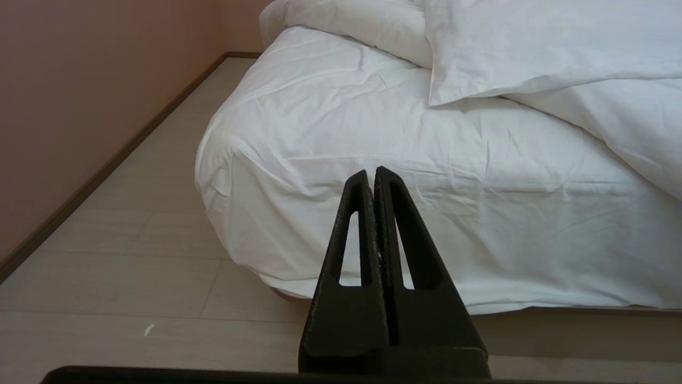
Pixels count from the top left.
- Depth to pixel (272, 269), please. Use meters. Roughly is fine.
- ~0.55 m.
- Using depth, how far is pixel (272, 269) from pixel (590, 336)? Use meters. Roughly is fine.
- ~0.77 m.
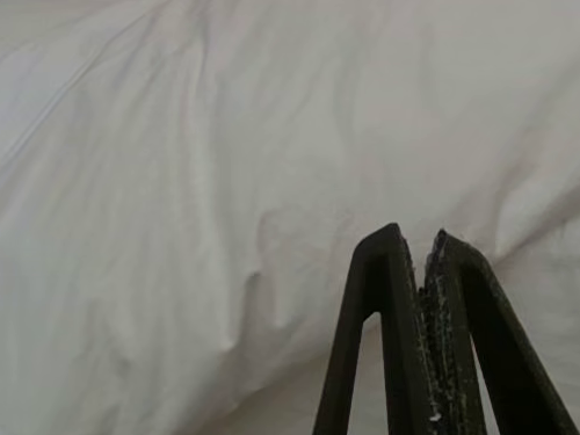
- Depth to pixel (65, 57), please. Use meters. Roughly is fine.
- ~0.49 m.
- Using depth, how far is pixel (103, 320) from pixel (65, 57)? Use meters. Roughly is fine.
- ~0.19 m.
